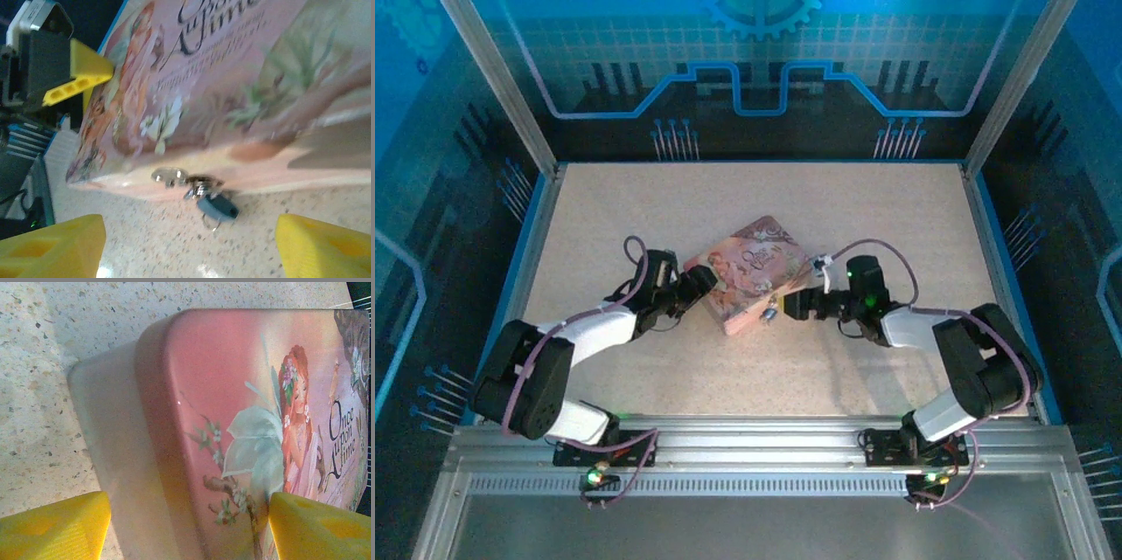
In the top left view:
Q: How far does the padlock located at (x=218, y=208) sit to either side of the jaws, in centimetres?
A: right 1.9
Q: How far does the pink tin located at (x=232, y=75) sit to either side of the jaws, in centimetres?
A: right 1.8
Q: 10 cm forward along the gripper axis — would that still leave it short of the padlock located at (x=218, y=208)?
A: no
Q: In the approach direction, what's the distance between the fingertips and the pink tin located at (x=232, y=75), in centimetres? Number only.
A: 3.3
